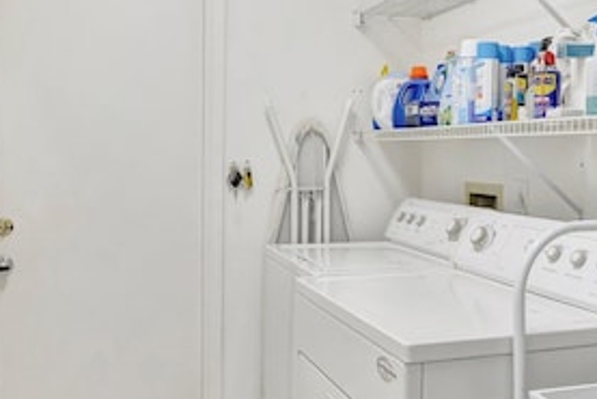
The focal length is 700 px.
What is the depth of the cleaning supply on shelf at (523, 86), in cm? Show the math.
Edges: (523, 45), (517, 120)
Actual size ≈ 19.8 cm
Apparent size = sqrt((523 - 517)^2 + (120 - 45)^2) = 75 px
Distance from the camera = focal length * actual size / apparent size = 700 * 19.8 / 75 = 184.8 cm
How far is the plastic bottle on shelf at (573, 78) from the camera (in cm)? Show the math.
Edges: (573, 33), (573, 115)
Actual size ≈ 19.0 cm
Apparent size = 115 - 33 = 82 px
Distance from the camera = focal length * actual size / apparent size = 700 * 19.0 / 82 = 162.2 cm
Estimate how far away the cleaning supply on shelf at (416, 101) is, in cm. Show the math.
Edges: (414, 65), (414, 127)
Actual size ≈ 21.5 cm
Apparent size = 127 - 65 = 62 px
Distance from the camera = focal length * actual size / apparent size = 700 * 21.5 / 62 = 242.7 cm
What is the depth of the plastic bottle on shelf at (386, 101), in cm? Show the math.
Edges: (389, 66), (373, 128)
Actual size ≈ 23.4 cm
Apparent size = sqrt((389 - 373)^2 + (128 - 66)^2) = 64 px
Distance from the camera = focal length * actual size / apparent size = 700 * 23.4 / 64 = 255.9 cm
